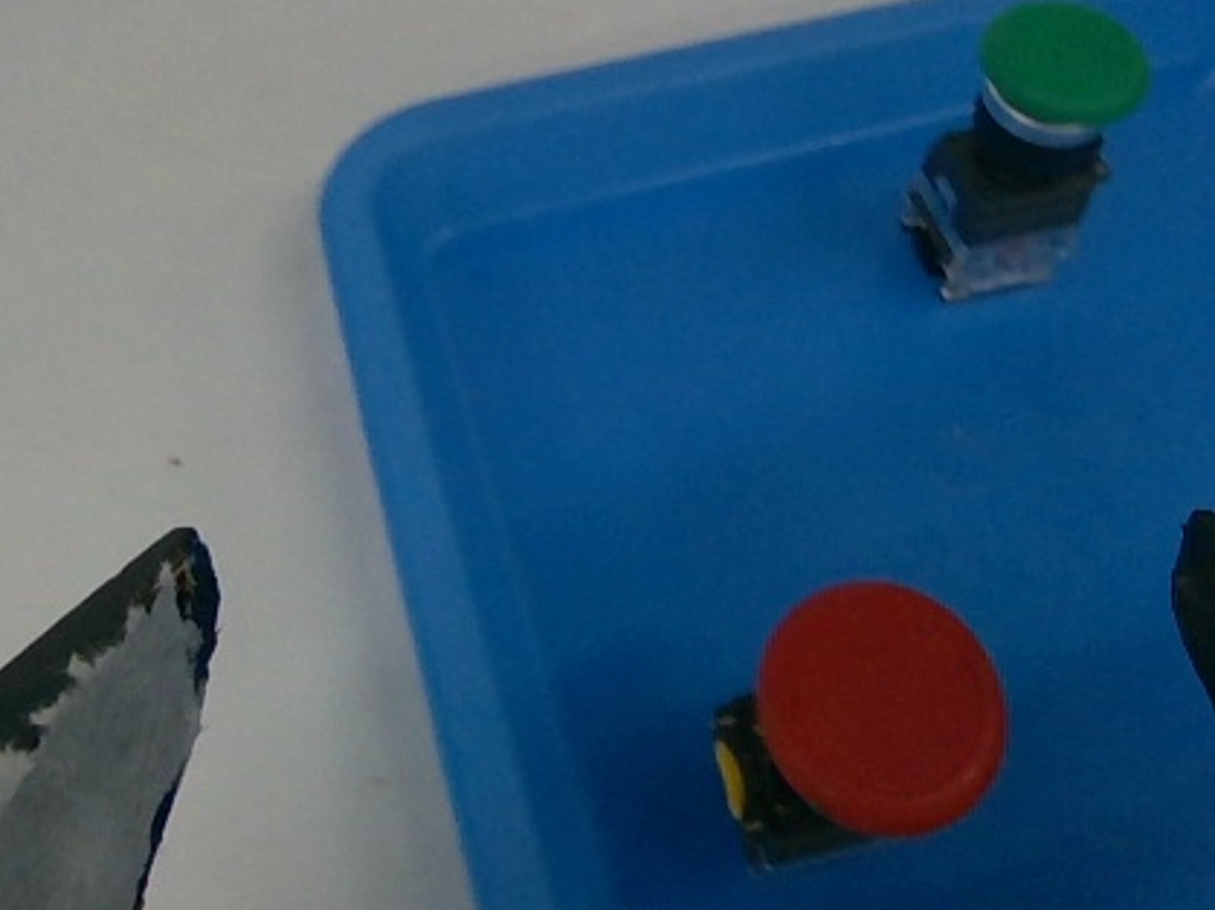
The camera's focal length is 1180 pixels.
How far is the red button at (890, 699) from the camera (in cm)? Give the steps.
True span ≈ 3.8 cm
Edge pixels: (798, 792), (967, 624)
Span in pixels = √((967 - 798)² + (792 - 624)²) = 238 px
Distance = focal length · true span / span in pixels = 1180 · 3.8 / 238 = 18.8 cm
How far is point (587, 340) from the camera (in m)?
0.307
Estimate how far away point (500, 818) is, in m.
0.212
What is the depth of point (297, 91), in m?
0.363
